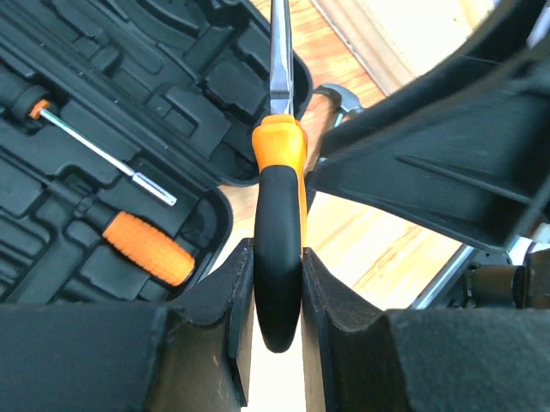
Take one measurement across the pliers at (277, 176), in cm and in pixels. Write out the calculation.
Real size ≈ 1.9 cm
Endpoints: (259, 176), (303, 176)
Size in pixels = 303 - 259 = 44 px
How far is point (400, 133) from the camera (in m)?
0.125
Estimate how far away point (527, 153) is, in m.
0.120
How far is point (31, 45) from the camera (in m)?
0.206
